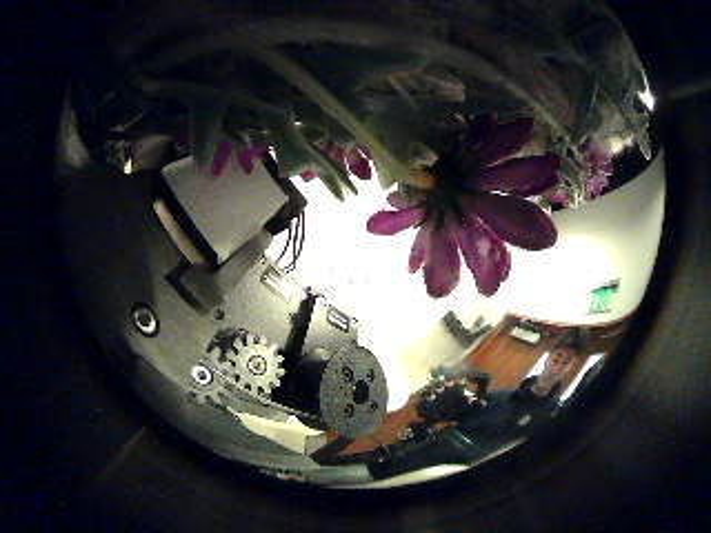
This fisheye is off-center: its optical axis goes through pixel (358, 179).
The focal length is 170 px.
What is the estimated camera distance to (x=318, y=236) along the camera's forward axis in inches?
42.96

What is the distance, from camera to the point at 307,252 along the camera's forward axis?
1.053m
